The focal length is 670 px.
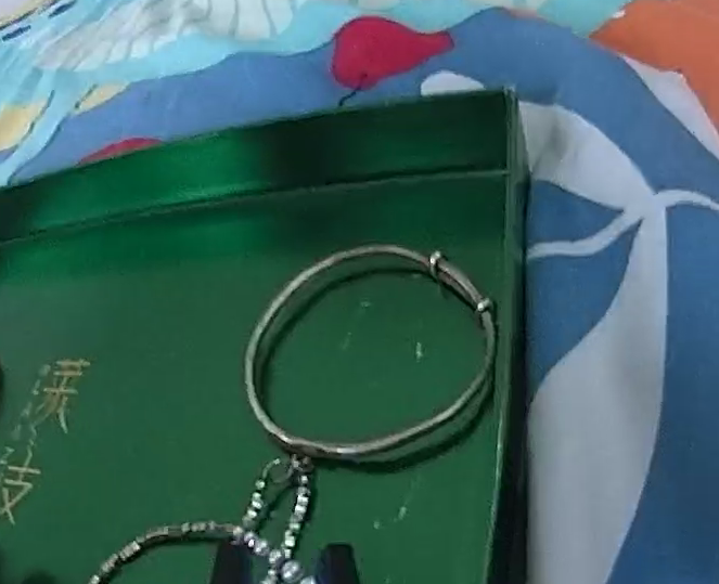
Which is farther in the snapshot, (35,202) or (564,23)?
(35,202)

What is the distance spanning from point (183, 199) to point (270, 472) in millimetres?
129

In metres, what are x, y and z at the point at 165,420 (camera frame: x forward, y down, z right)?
(0.185, 0.037, -0.056)

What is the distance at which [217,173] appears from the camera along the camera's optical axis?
9.47 inches

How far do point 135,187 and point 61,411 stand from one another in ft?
0.316

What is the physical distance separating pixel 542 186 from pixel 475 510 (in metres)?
0.088

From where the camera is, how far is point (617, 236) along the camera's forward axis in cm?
15.3

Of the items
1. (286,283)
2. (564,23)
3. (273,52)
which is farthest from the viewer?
(273,52)

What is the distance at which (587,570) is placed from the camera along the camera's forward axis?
111 mm

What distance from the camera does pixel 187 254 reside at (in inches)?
9.27

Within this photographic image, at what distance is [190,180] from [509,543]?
182 millimetres

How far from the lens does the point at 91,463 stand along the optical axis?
183mm

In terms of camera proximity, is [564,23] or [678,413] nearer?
[678,413]

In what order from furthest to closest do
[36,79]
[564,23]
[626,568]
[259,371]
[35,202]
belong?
[36,79]
[35,202]
[564,23]
[259,371]
[626,568]

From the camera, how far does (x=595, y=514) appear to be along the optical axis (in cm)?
11.9

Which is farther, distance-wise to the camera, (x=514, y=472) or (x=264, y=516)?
(x=264, y=516)

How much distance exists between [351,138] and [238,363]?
0.275ft

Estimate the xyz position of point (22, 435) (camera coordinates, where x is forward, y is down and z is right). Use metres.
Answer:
(0.200, 0.046, -0.113)

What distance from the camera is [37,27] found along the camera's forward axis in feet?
2.044

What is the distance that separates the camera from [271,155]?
230 millimetres

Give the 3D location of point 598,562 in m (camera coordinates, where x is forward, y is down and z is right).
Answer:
(0.113, 0.049, 0.046)

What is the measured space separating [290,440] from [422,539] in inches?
1.70

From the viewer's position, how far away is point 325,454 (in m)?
0.159
